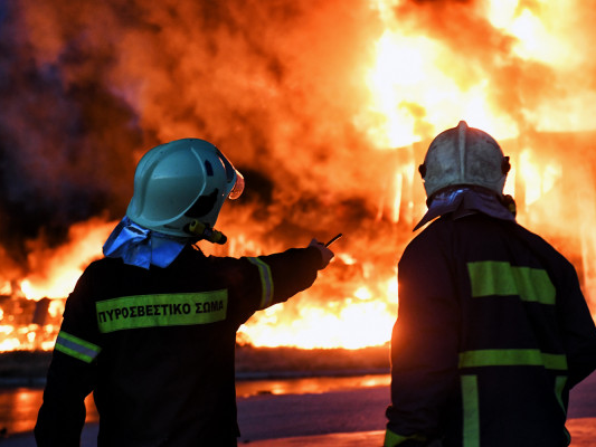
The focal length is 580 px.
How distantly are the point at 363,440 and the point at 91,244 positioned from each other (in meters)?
19.2

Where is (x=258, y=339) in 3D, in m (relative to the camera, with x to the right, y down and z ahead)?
(-1.19, 3.53, 17.80)

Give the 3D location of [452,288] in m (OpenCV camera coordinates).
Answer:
(0.53, 0.22, 1.99)

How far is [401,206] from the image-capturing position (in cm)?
2009

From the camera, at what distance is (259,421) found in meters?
6.87

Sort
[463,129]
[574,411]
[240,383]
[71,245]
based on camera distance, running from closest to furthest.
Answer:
[463,129] < [574,411] < [240,383] < [71,245]

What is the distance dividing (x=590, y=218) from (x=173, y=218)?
50.1 ft

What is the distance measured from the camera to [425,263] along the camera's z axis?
2.01m

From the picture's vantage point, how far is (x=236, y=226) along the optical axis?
72.5ft

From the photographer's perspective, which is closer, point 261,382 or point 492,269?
point 492,269

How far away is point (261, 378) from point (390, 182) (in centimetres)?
917

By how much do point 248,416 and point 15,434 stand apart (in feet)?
9.35

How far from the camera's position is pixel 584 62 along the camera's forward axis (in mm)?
16243

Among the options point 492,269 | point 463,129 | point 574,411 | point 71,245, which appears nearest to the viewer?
point 492,269

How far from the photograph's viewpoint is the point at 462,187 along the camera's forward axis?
7.47ft

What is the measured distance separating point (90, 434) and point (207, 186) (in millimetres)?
4986

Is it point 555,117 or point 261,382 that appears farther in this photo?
point 555,117

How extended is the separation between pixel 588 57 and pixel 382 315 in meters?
9.40

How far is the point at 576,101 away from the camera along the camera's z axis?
1648cm

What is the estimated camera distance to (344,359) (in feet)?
46.6

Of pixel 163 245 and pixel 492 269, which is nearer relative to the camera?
pixel 492 269

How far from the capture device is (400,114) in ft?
60.5

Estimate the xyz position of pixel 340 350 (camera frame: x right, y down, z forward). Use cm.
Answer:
(105, 313, 1436)
